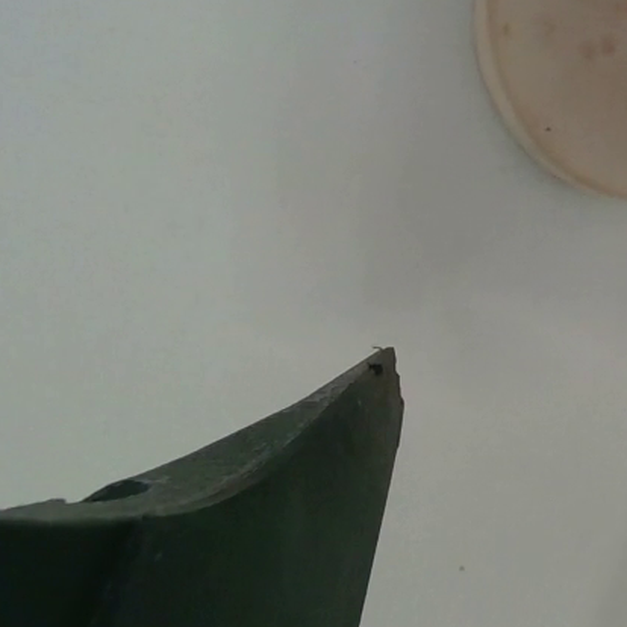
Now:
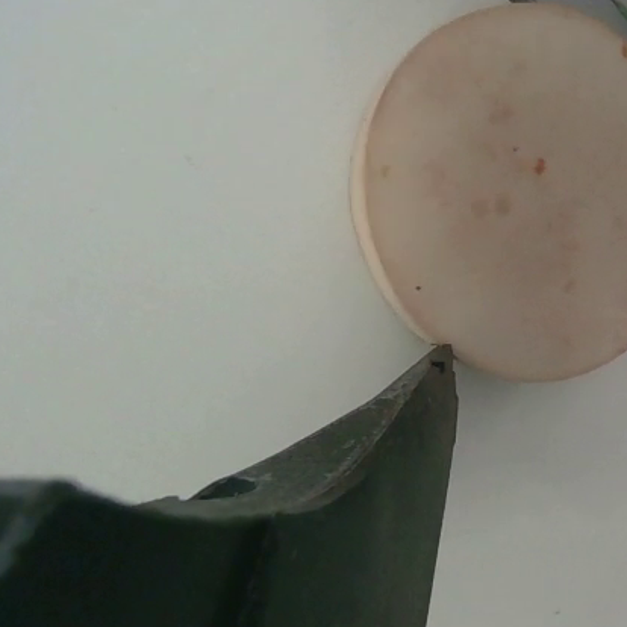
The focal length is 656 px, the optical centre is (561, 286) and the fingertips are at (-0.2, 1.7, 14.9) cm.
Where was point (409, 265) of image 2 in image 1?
[537, 109]
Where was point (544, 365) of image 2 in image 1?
out of view
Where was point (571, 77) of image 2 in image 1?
out of view
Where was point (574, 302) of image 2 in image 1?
out of view
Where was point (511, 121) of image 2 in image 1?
out of view
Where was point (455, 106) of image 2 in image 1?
out of view
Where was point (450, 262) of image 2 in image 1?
[571, 103]
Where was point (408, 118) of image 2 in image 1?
out of view
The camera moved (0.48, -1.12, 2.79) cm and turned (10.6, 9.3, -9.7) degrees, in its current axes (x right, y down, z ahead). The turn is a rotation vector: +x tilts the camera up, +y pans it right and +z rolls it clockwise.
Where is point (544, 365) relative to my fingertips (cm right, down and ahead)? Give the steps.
Match in image 1: out of view, so can't triangulate
Depth ≈ 15.6 cm
Right of the camera = (x - centre x) * depth / focal length = (544 - 561) * 15.6 / 656 = -0.4 cm
Down from the camera = (y - centre y) * depth / focal length = (365 - 286) * 15.6 / 656 = 1.9 cm
From the fingertips = (right, down, depth) - fingertips = (-0.4, 1.9, 15.6) - (-0.2, 1.7, 14.9) = (-0.2, 0.2, 0.7) cm
Would closing now pinch that exact spot? yes
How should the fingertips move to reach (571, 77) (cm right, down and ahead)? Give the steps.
Match in image 1: out of view, so can't triangulate
Depth ≈ 15.5 cm
Right of the camera = (x - centre x) * depth / focal length = (571 - 561) * 15.5 / 656 = 0.2 cm
Down from the camera = (y - centre y) * depth / focal length = (77 - 286) * 15.5 / 656 = -4.9 cm
From the fingertips = (right, down, depth) - fingertips = (0.2, -4.9, 15.5) - (-0.2, 1.7, 14.9) = (0.4, -6.6, 0.6) cm
Would closing now pinch that exact spot? no
